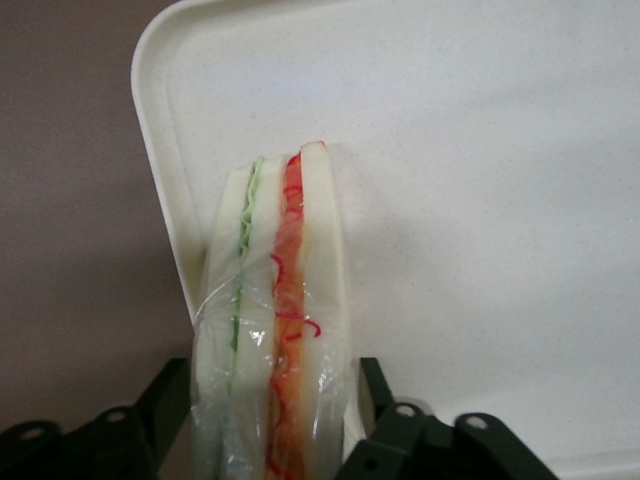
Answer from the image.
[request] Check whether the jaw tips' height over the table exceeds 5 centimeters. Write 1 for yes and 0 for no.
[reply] 0
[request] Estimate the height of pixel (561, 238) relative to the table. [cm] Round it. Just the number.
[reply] 0
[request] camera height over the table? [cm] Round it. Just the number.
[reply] 19
